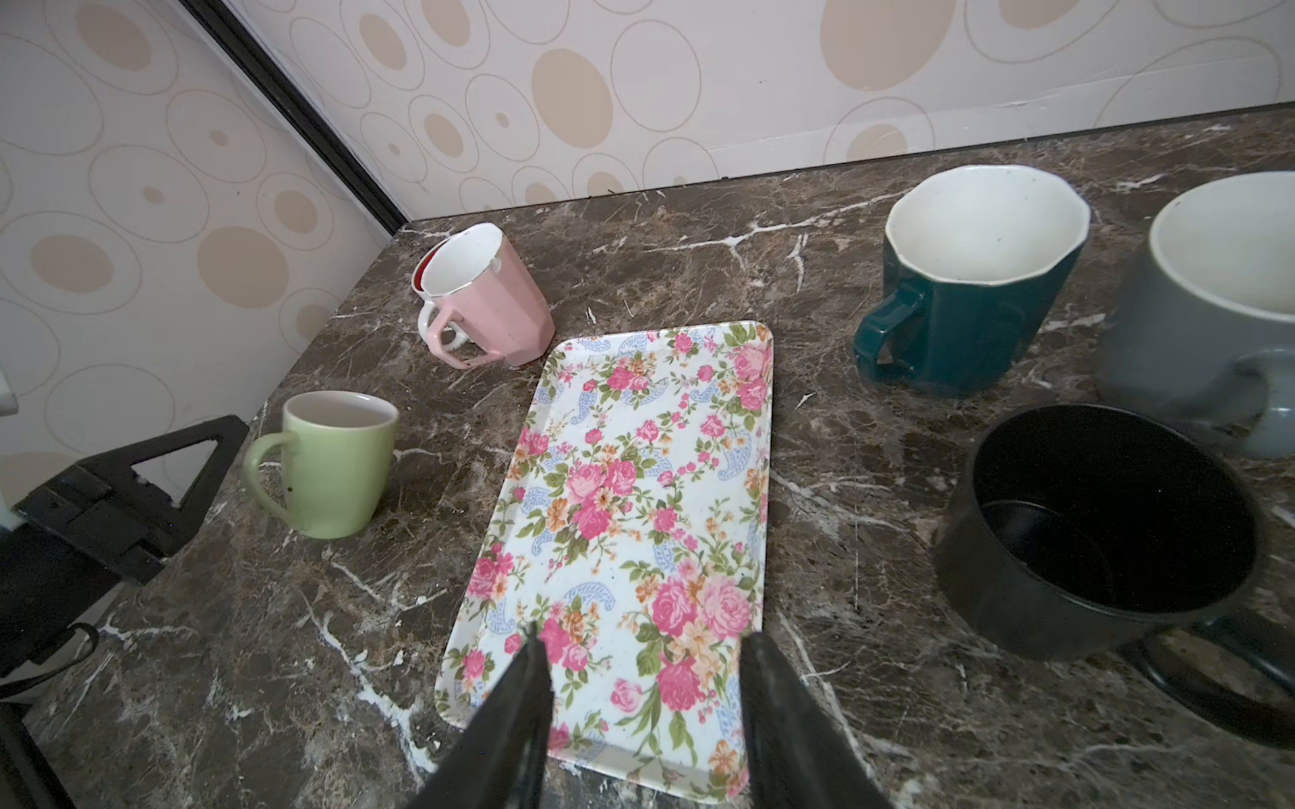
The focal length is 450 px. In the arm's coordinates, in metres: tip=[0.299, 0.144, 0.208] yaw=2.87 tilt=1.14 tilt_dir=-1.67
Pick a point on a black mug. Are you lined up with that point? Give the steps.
Black mug: at (1103, 543)
Going straight down, the gripper lands at: (773, 728)
Gap right in the picture ≈ 0.172 m
Gap up in the picture ≈ 0.067 m
Picture right, in the arm's axes = (cos(yaw), sin(yaw)) = (cos(2.87), sin(2.87)) = (-0.963, 0.268)
Picture up, in the arm's axes = (-sin(yaw), cos(yaw)) = (-0.268, -0.963)
Move = gap right × picture right + gap up × picture up = 0.172 × (-0.963, 0.268) + 0.067 × (-0.268, -0.963) = (-0.184, -0.018) m
Goal = tip + move = (0.299, 0.144) + (-0.184, -0.018) = (0.115, 0.126) m
Length of the move = √((-0.184)² + (-0.018)²) = 0.185 m
Lined up (within 0.02 m)? 0.185 ≥ 0.02, so no
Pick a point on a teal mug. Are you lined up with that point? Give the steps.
Teal mug: at (987, 234)
Going straight down, the gripper lands at: (773, 728)
Gap right in the picture ≈ 0.162 m
Gap up in the picture ≈ 0.205 m
Picture right, in the arm's axes = (cos(yaw), sin(yaw)) = (cos(2.87), sin(2.87)) = (-0.963, 0.268)
Picture up, in the arm's axes = (-sin(yaw), cos(yaw)) = (-0.268, -0.963)
Move = gap right × picture right + gap up × picture up = 0.162 × (-0.963, 0.268) + 0.205 × (-0.268, -0.963) = (-0.211, -0.154) m
Goal = tip + move = (0.299, 0.144) + (-0.211, -0.154) = (0.088, -0.010) m
Length of the move = √((-0.211)² + (-0.154)²) = 0.261 m
Lined up (within 0.02 m)? 0.261 ≥ 0.02, so no
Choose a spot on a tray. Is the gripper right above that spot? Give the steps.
Tray: at (622, 551)
Going straight down, the gripper lands at: (773, 728)
Gap right in the picture ≈ -0.087 m
Gap up in the picture ≈ 0.097 m
Picture right, in the arm's axes = (cos(yaw), sin(yaw)) = (cos(2.87), sin(2.87)) = (-0.963, 0.268)
Picture up, in the arm's axes = (-sin(yaw), cos(yaw)) = (-0.268, -0.963)
Move = gap right × picture right + gap up × picture up = -0.087 × (-0.963, 0.268) + 0.097 × (-0.268, -0.963) = (0.058, -0.117) m
Goal = tip + move = (0.299, 0.144) + (0.058, -0.117) = (0.357, 0.027) m
Length of the move = √(0.058² + (-0.117)²) = 0.131 m
Lined up (within 0.02 m)? 0.131 ≥ 0.02, so no
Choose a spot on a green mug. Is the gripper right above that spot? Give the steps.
Green mug: at (330, 498)
Going straight down, the gripper lands at: (773, 728)
Gap right in the picture ≈ -0.326 m
Gap up in the picture ≈ 0.146 m
Picture right, in the arm's axes = (cos(yaw), sin(yaw)) = (cos(2.87), sin(2.87)) = (-0.963, 0.268)
Picture up, in the arm's axes = (-sin(yaw), cos(yaw)) = (-0.268, -0.963)
Move = gap right × picture right + gap up × picture up = -0.326 × (-0.963, 0.268) + 0.146 × (-0.268, -0.963) = (0.275, -0.228) m
Goal = tip + move = (0.299, 0.144) + (0.275, -0.228) = (0.574, -0.084) m
Length of the move = √(0.275² + (-0.228)²) = 0.357 m
Lined up (within 0.02 m)? 0.357 ≥ 0.02, so no
